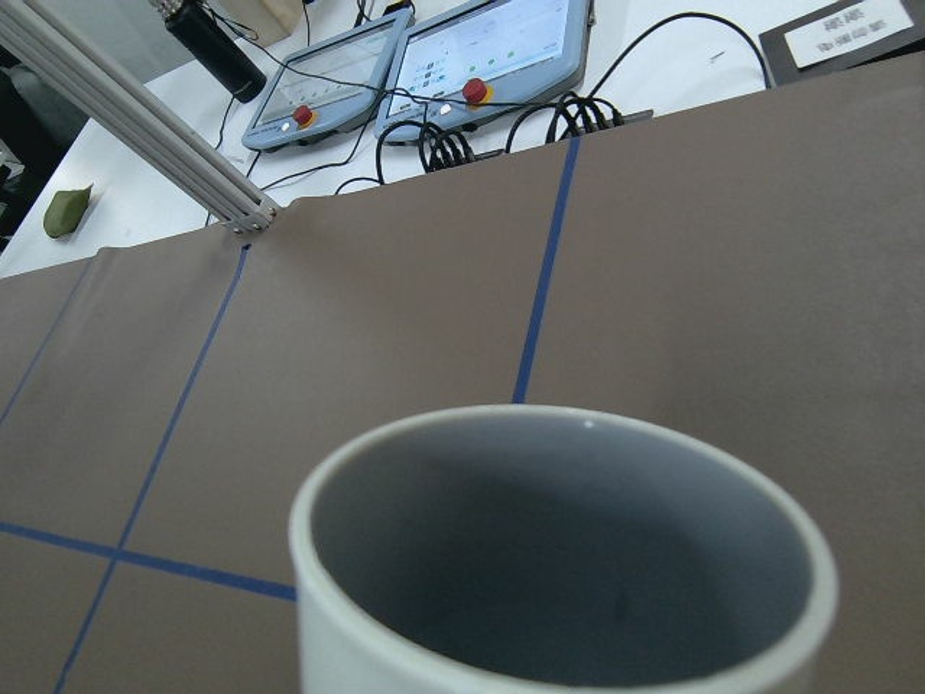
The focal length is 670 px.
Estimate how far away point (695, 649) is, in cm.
13.2
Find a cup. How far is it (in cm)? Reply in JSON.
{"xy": [493, 548], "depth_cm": 15.2}
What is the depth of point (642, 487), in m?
0.14
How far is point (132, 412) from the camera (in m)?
0.73
